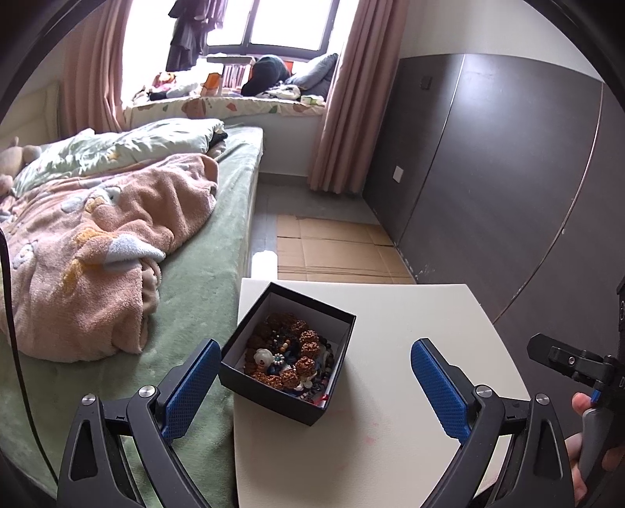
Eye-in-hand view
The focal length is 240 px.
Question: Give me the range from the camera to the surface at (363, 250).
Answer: 125.0 centimeters.

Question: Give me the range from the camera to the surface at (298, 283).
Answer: 35.7 centimeters.

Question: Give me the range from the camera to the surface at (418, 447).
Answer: 19.4 centimeters.

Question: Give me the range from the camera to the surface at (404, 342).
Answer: 30.7 centimeters.

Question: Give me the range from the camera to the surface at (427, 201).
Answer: 103.9 centimeters.

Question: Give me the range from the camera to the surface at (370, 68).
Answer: 105.7 centimeters.

